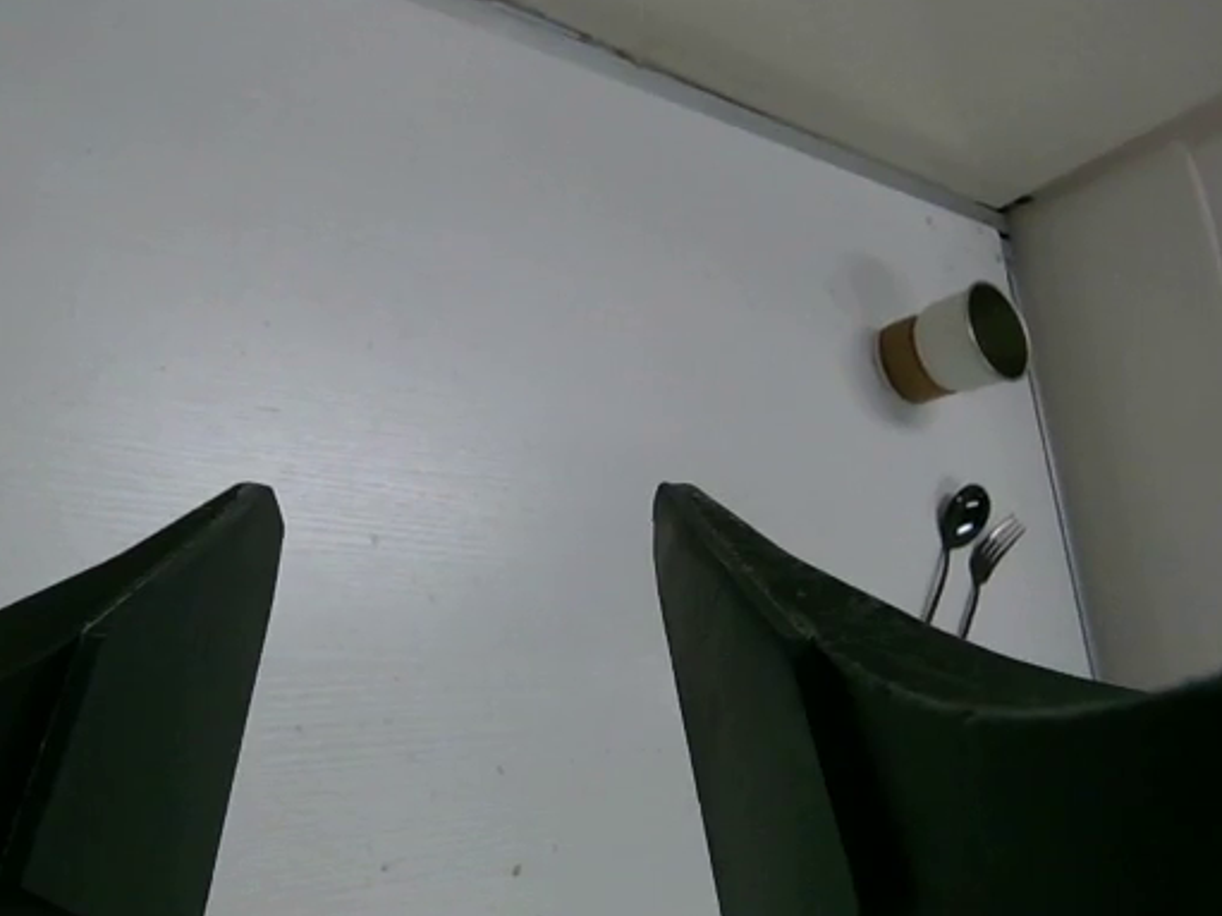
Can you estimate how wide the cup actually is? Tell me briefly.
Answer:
68 mm
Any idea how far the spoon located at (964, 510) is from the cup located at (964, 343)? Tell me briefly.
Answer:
Roughly 139 mm in a straight line.
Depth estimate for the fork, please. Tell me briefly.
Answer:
About 740 mm from the camera.
